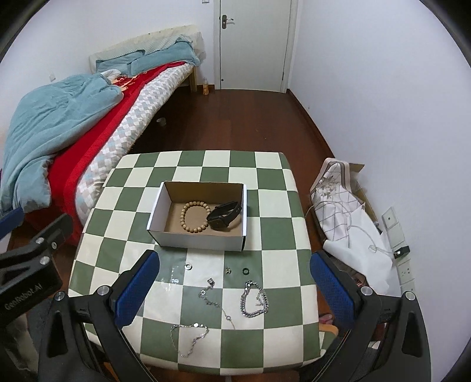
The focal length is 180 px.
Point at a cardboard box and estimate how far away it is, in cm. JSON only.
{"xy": [164, 226], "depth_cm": 38.4}
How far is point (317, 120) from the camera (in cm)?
137.9
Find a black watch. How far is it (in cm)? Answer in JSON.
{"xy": [221, 217], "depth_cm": 36.0}
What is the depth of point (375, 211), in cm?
72.6
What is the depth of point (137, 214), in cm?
40.6
